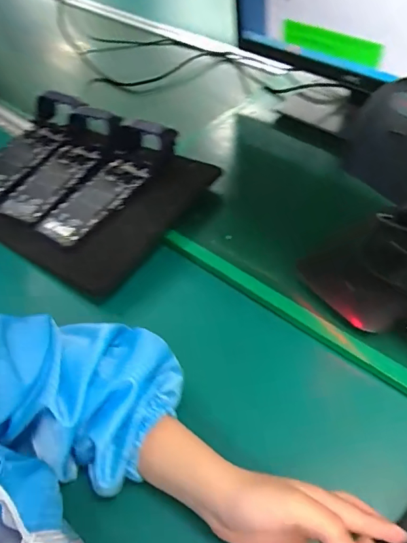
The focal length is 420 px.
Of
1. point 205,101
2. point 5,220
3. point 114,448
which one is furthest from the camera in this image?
point 205,101

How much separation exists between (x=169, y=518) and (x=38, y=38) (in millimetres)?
1064

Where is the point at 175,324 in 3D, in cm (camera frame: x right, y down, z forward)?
(-3.3, 6.3, 50.3)

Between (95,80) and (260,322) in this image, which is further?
(95,80)

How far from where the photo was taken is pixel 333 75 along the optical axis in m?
0.628

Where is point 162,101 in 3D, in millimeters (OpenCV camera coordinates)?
(-77, -319, 795)

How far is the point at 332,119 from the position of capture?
0.671 meters

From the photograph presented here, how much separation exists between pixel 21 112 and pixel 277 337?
0.594m

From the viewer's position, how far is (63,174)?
1.990 ft

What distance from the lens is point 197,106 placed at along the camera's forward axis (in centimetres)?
76.9

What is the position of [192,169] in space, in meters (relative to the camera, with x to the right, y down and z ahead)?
(-0.016, -0.140, 0.584)

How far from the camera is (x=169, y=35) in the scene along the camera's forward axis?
0.879 metres

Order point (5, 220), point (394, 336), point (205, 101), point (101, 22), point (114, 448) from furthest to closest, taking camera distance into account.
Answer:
point (101, 22) > point (205, 101) > point (5, 220) > point (394, 336) > point (114, 448)

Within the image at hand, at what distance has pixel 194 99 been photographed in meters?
0.778

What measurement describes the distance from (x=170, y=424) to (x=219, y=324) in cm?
18.2

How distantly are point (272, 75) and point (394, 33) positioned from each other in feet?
0.921

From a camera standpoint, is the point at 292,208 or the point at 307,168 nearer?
the point at 292,208

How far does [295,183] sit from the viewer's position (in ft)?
1.892

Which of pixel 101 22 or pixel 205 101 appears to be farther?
pixel 101 22

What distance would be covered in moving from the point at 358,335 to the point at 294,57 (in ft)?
1.440

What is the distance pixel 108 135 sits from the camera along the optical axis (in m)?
0.666

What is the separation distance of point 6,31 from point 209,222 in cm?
89.8

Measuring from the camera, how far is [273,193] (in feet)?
1.846
